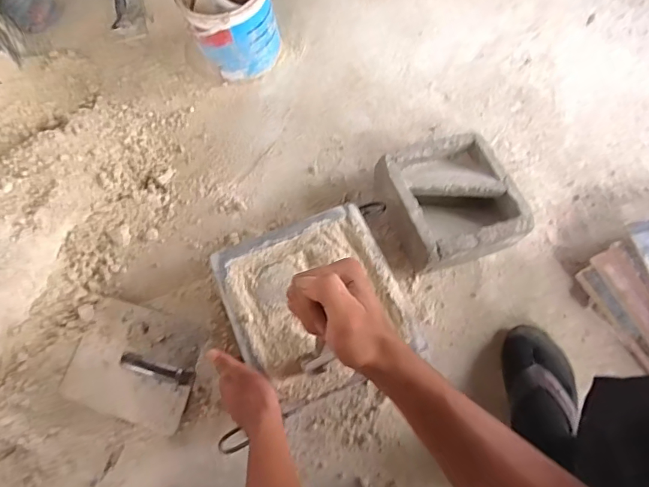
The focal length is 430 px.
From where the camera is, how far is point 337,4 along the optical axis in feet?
3.157

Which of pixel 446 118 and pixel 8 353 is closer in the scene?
pixel 8 353

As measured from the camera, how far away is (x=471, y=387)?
2.314 ft

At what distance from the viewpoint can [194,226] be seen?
77.6 centimetres

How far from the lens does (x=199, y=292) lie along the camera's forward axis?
0.715 meters

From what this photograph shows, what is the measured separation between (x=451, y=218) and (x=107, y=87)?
2.507 feet

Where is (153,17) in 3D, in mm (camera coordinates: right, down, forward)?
(-401, -532, 972)

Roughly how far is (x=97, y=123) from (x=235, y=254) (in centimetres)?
45.7

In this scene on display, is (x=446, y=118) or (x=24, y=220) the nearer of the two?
(x=24, y=220)

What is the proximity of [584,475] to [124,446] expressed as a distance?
60.1cm

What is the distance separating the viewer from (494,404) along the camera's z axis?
69.5cm

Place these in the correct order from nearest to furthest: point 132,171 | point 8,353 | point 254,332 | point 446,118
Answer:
1. point 254,332
2. point 8,353
3. point 132,171
4. point 446,118

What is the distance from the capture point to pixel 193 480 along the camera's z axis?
2.080 ft

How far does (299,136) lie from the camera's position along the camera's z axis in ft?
2.793

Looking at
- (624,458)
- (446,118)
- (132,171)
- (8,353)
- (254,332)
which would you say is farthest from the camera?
(446,118)

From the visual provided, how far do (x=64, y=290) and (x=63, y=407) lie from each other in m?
0.184

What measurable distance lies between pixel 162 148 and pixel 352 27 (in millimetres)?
486

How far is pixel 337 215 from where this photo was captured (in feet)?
2.185

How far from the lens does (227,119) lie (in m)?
0.884

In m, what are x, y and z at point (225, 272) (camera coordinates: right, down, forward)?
(-0.144, 0.042, 0.621)

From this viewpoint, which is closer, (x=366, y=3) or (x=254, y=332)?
(x=254, y=332)

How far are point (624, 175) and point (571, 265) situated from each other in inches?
8.98

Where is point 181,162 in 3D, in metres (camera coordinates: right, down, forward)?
(-0.285, -0.161, 0.840)
